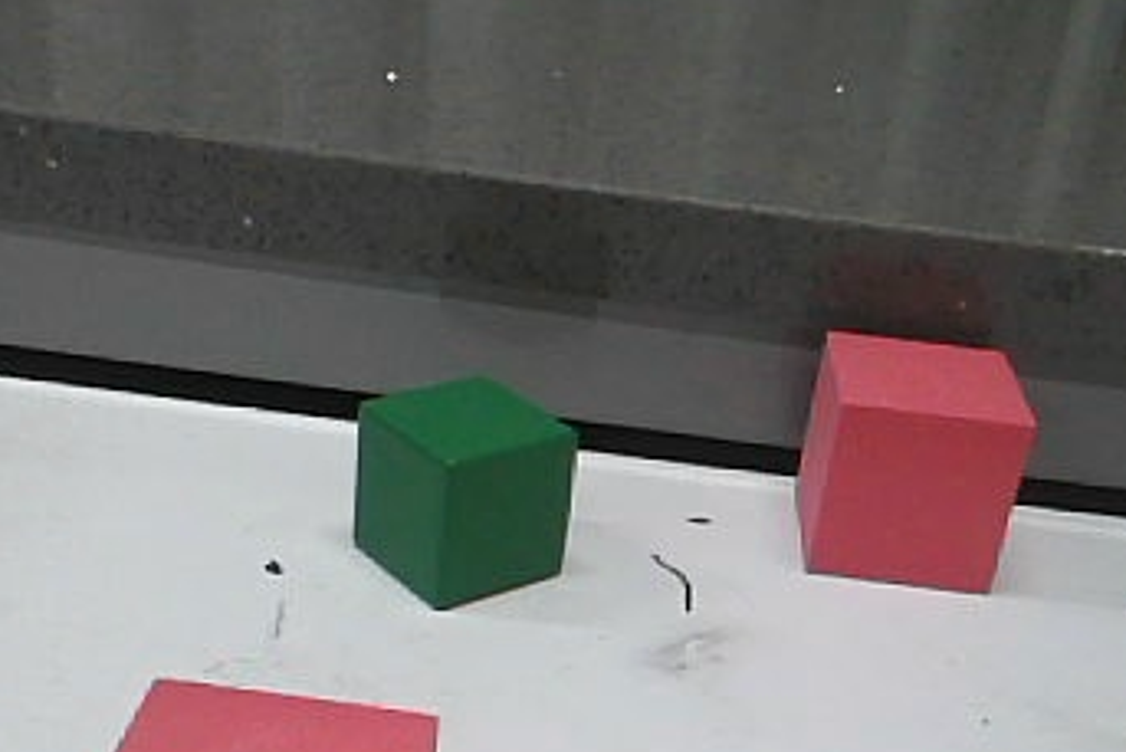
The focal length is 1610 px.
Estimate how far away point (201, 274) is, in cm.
56.4
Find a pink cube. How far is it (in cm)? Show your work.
Location: (920, 428)
Edges: (901, 579), (932, 341)
Size in pixels = sqrt((932 - 901)^2 + (579 - 341)^2) = 240 px
Real size ≈ 8.0 cm
Depth = focal length * real size / size in pixels = 1610 * 8.0 / 240 = 53.7 cm
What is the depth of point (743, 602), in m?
0.498
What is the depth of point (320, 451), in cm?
55.5
